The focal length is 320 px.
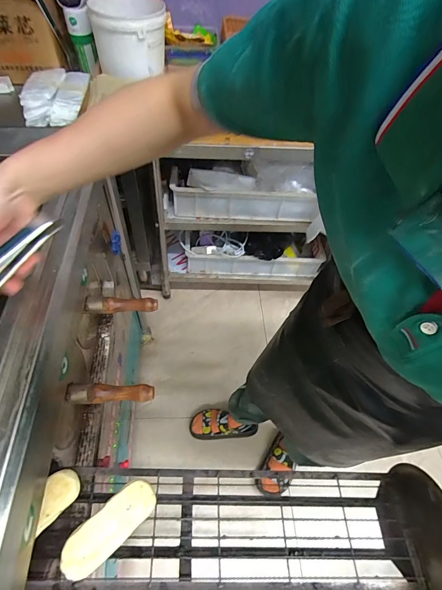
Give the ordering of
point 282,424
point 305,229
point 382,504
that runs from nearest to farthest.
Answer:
point 382,504, point 282,424, point 305,229

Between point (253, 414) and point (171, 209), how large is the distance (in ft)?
2.630

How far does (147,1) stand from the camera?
42.89 inches

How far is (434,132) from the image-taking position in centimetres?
19.1

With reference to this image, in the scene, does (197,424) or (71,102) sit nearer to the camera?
(71,102)

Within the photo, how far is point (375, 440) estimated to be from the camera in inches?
23.52

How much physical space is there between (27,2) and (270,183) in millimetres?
899

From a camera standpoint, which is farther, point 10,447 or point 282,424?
point 282,424

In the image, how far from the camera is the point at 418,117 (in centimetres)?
19.4

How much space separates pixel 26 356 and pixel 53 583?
0.353 m

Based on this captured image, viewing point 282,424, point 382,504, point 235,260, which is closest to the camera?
point 382,504

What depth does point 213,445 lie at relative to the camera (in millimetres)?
1186

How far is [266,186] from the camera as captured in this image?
1.157 meters

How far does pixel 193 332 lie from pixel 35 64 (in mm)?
1157

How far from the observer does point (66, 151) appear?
0.353 metres

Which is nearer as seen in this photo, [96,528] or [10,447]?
[10,447]

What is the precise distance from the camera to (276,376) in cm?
78.5

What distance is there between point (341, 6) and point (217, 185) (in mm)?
1026

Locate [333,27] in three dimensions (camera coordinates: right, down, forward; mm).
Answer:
(66, -158, 201)

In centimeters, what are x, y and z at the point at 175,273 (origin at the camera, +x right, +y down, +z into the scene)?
(-20.9, -9.1, 141.7)

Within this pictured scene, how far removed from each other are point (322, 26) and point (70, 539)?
0.628 m

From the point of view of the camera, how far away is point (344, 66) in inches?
8.15

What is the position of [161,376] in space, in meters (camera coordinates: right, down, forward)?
(-0.255, 0.347, 1.303)
